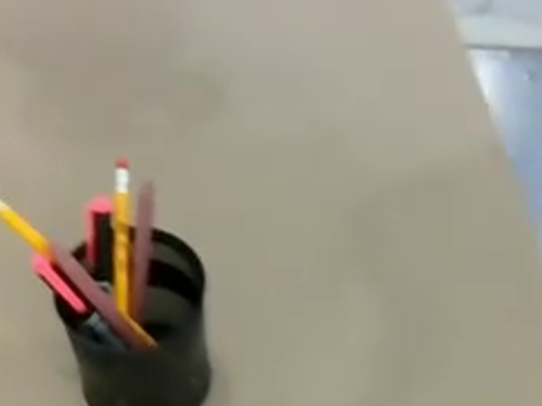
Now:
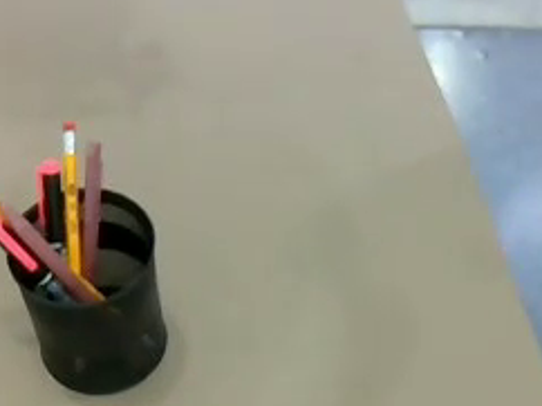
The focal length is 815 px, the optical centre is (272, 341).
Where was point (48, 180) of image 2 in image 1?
[98, 218]
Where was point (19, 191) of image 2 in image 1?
[64, 216]
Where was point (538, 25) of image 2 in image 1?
out of view
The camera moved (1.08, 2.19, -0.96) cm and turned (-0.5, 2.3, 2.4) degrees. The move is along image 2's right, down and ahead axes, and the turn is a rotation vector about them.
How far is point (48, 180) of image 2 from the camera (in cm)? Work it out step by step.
Same point in image 1: (98, 218)
Lens distortion: too large to triangulate
Depth by eye ≈ 43.5 cm
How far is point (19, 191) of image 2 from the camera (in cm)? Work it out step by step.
Same point in image 1: (64, 216)
Lens distortion: too large to triangulate
Depth by eye ≈ 58.2 cm
